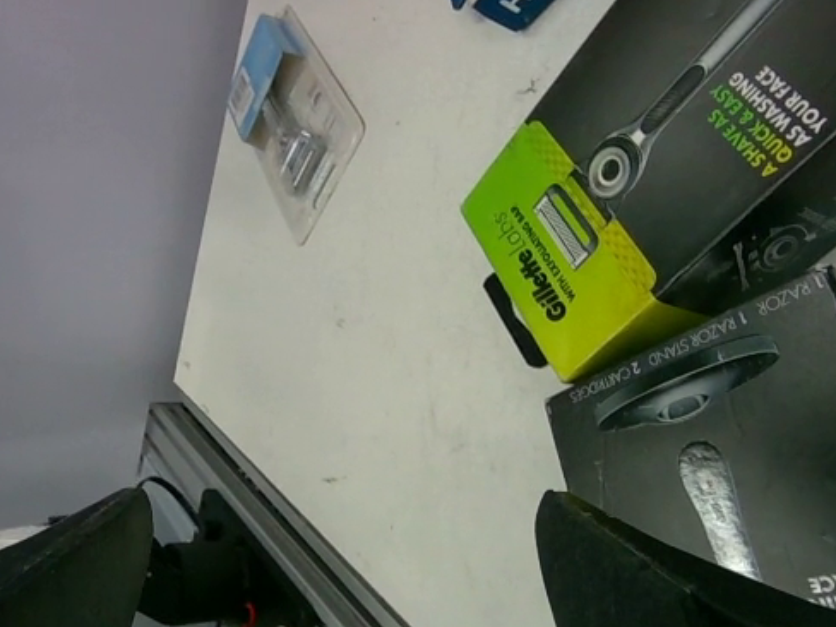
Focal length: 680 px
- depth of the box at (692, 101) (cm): 20.2
